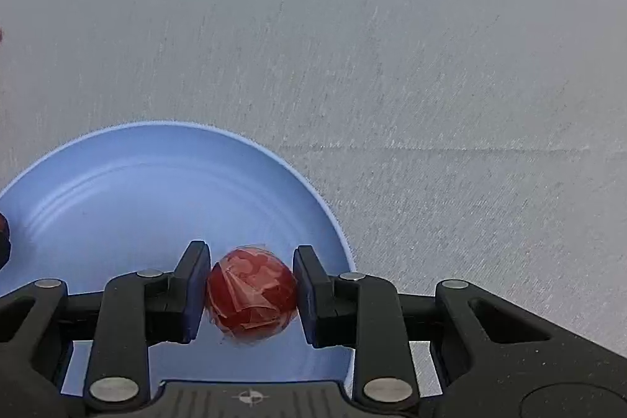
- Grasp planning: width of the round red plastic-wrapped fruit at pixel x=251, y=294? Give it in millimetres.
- 27 millimetres
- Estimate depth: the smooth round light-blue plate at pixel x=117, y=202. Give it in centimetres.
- I'd say 24.7 centimetres.
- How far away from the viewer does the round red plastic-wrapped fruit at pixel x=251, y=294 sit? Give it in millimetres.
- I'd estimate 124 millimetres.
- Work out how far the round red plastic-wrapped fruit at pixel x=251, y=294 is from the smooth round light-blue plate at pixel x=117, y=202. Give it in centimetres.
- They're about 14.4 centimetres apart.
